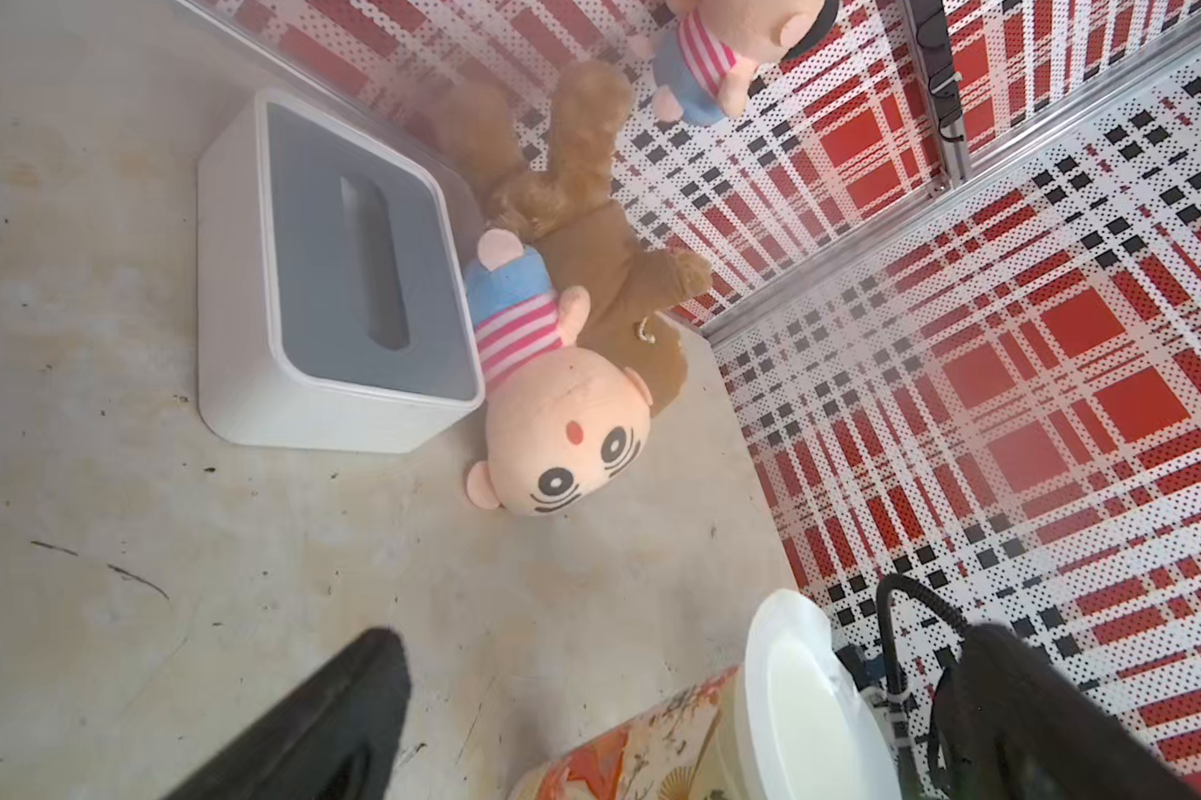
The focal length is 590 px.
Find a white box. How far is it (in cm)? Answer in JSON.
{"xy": [337, 360], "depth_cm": 28.5}
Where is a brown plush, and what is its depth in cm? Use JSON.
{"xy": [559, 207], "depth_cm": 44.6}
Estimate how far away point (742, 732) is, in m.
0.242
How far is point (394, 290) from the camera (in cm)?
34.7
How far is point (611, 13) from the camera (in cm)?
54.9
